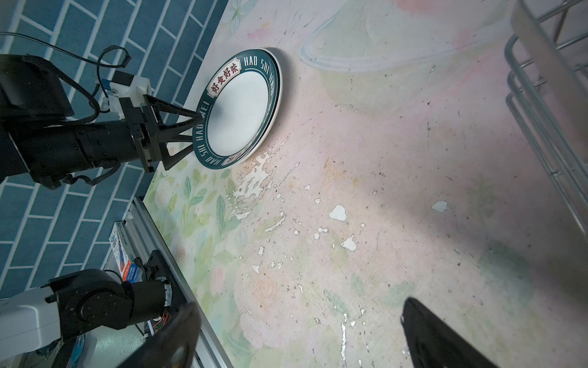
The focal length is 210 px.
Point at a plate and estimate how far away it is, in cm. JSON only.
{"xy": [242, 95], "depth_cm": 38.1}
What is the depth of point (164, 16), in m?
0.46
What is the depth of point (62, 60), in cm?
38.4
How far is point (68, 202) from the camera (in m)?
0.47
